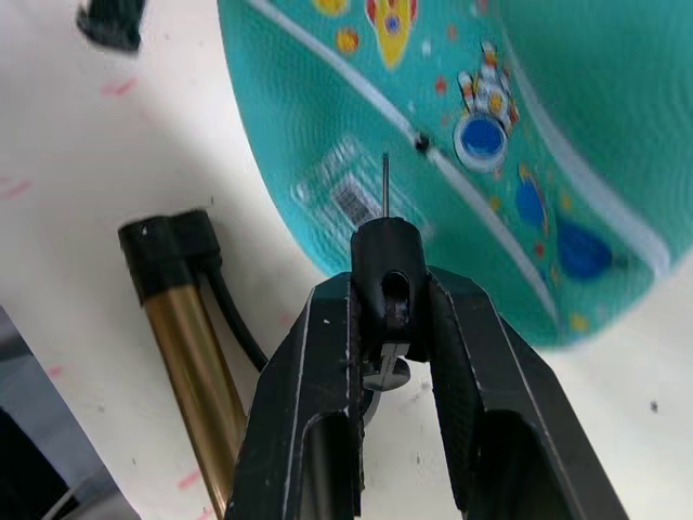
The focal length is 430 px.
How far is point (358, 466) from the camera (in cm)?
6.3
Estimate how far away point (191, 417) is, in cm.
20.6
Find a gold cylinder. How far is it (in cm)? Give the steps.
Position in the image: (206, 392)
Edge pixels: (180, 409), (235, 390)
Size in pixels = √((235 - 180)² + (409 - 390)²) = 58 px
Actual size ≈ 2.8 cm
Distance = focal length × actual size / size in pixels = 430 × 2.8 / 58 = 20.8 cm
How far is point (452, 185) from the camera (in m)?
0.154
